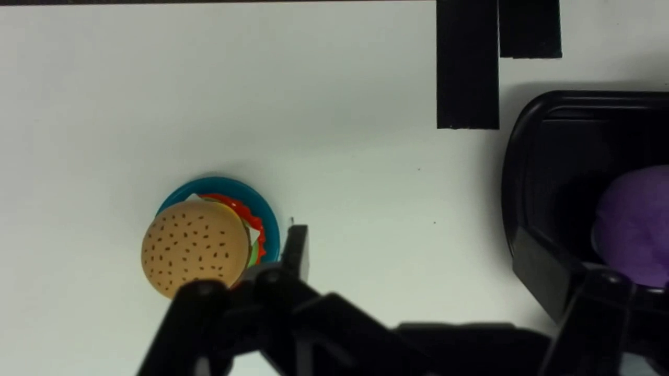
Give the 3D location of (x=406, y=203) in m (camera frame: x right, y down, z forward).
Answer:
(0.056, 0.012, 0.302)

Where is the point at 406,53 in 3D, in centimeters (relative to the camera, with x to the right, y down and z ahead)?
(5.7, -10.9, 30.7)

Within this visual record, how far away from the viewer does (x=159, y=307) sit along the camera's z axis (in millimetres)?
301

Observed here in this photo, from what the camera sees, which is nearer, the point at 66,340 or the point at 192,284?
the point at 192,284

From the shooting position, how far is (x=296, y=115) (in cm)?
30.6

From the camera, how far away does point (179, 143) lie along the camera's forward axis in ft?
1.00

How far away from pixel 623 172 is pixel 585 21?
0.12 meters

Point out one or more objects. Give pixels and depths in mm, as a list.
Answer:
- toy burger (196, 248): 237 mm
- black tray (530, 156): 298 mm

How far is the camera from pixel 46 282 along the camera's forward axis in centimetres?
30.2

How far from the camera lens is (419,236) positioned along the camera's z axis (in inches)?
11.87

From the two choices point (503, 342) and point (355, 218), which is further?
point (355, 218)

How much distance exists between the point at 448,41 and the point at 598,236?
18.7 centimetres

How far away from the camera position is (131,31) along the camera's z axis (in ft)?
1.01

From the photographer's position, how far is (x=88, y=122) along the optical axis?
30.6 cm

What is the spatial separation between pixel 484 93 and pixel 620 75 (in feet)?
0.36

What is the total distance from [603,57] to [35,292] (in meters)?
0.49

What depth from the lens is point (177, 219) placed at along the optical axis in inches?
9.39
